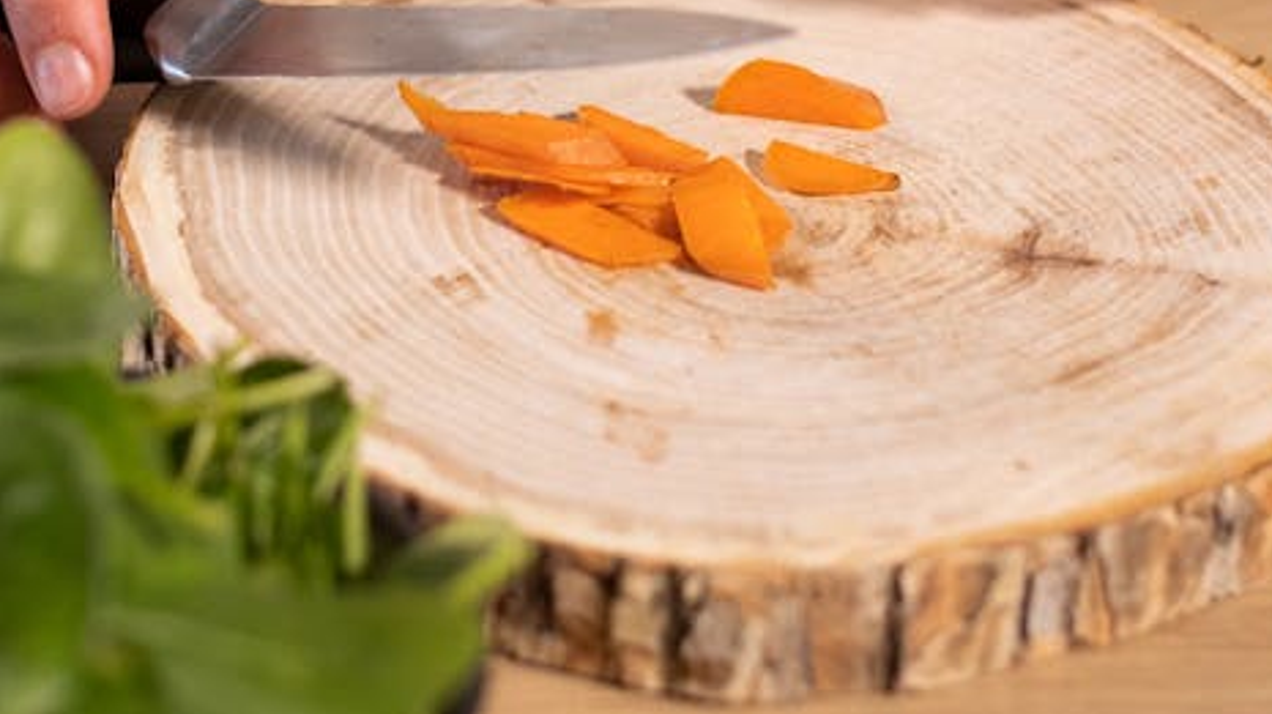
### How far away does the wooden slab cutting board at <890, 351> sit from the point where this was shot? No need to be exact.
~87 centimeters.

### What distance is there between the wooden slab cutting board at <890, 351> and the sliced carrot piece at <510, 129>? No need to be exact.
~9 centimeters.

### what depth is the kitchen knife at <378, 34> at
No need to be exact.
~96 centimeters.

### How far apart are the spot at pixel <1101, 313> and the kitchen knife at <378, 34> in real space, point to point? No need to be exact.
~17 centimeters.

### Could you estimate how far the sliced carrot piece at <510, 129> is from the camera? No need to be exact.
~92 centimeters.

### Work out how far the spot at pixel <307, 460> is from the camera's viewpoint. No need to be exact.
~78 centimeters.

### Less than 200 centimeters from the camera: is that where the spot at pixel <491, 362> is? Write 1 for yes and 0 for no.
1

